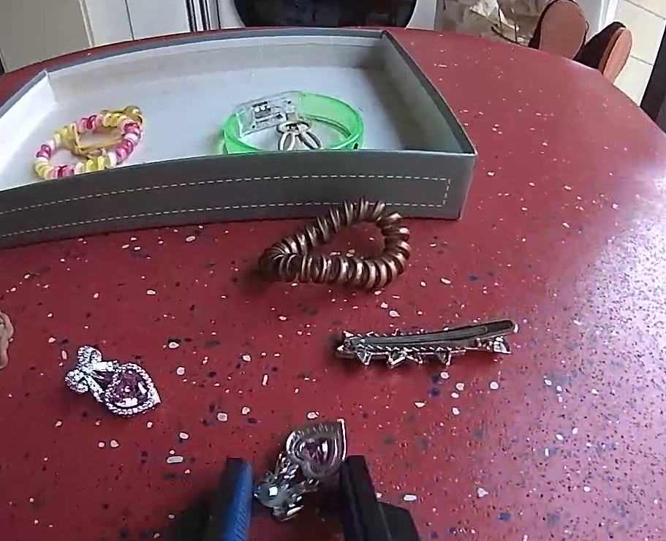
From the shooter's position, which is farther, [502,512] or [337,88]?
[337,88]

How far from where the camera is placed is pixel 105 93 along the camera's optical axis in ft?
1.070

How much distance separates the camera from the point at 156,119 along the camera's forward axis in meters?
0.279

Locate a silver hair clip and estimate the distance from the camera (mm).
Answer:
[425, 343], 151 mm

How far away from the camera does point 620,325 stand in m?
0.174

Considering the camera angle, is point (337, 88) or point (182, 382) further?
point (337, 88)

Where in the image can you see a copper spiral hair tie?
(341, 248)

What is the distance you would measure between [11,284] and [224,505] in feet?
0.549

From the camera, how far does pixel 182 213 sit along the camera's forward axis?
19.5 centimetres

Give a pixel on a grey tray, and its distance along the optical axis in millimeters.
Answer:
(188, 197), 189 millimeters

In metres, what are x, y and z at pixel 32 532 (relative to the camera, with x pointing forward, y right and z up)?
(0.100, -0.095, -0.079)

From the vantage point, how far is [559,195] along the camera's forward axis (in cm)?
24.0

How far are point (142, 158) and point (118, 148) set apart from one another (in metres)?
0.015

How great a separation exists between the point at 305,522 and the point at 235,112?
8.39 inches

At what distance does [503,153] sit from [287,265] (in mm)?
179

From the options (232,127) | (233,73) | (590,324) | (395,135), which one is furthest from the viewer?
(233,73)

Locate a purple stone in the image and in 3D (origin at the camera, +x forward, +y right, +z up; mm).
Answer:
(305, 464), at (120, -8, -55)

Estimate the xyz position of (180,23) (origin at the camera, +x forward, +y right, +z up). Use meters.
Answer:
(1.146, -0.423, 0.763)

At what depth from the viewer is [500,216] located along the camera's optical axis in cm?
21.8

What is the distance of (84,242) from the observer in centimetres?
19.5

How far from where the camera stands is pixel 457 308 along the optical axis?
6.84 inches
